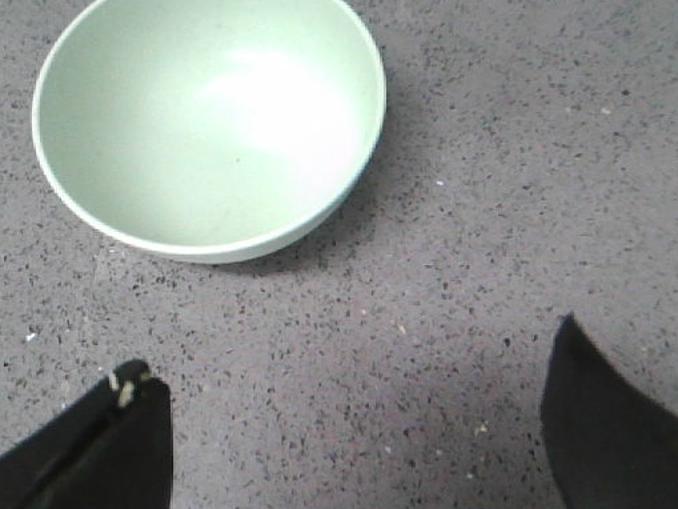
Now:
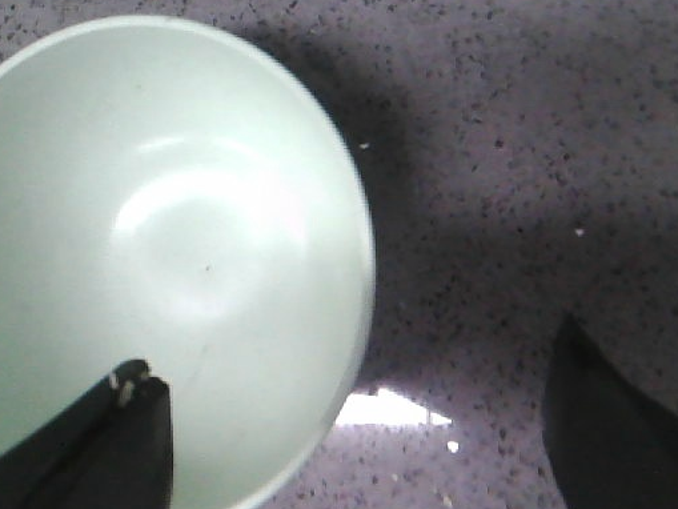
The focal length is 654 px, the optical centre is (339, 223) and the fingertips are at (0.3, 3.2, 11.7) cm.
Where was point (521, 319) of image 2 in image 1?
[462, 211]
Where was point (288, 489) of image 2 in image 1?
[278, 319]
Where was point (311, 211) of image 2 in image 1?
[333, 126]
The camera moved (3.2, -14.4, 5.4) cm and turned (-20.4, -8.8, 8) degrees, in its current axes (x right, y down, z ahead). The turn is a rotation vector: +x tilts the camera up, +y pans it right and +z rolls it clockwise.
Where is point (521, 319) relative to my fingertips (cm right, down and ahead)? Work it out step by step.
Match in image 1: (462, 211)
Lens distortion: small
With the camera's turn undone = (462, 211) rotated by (20.4, 8.8, -8) degrees = (565, -68)
Disparity in y = -68 - 319 = -387 px
Pixels from centre = -68 - 223 = -291 px
Depth = (focal length * move down - pixels from centre * move ahead) / disparity = (654 * (-14.4) - (-291) * 5.4) / (-387) = (-9417.6 - (-1571.4)) / (-387) = -7846.2 / (-387) = 20.3 cm
Right of the camera = (x - centre x) * depth / focal length = (521 - 339) * 20.3 / 654 = 5.6 cm
Down from the camera = (y - centre y) * depth / focal length = (319 - 223) * 20.3 / 654 = 3.0 cm
Offset = (right, down, depth) - fingertips = (5.6, 3.0, 20.3) - (0.3, 3.2, 11.7) = (5.3, -0.2, 8.6) cm
Between the fingers? no
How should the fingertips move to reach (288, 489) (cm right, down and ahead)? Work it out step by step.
Match in image 1: (278, 319)
Lens distortion: small
With the camera's turn undone = (278, 319) rotated by (20.4, 8.8, -8) degrees = (377, 84)
Disparity in y = 84 - 489 = -405 px
Pixels from centre = 84 - 223 = -139 px
Depth = (focal length * move down - pixels from centre * move ahead) / disparity = (654 * (-14.4) - (-139) * 5.4) / (-405) = (-9417.6 - (-750.6)) / (-405) = -8667 / (-405) = 21.4 cm
Right of the camera = (x - centre x) * depth / focal length = (288 - 339) * 21.4 / 654 = -1.7 cm
Down from the camera = (y - centre y) * depth / focal length = (489 - 223) * 21.4 / 654 = 8.7 cm
Offset = (right, down, depth) - fingertips = (-1.7, 8.7, 21.4) - (0.3, 3.2, 11.7) = (-2.0, 5.5, 9.7) cm
Between the fingers? no
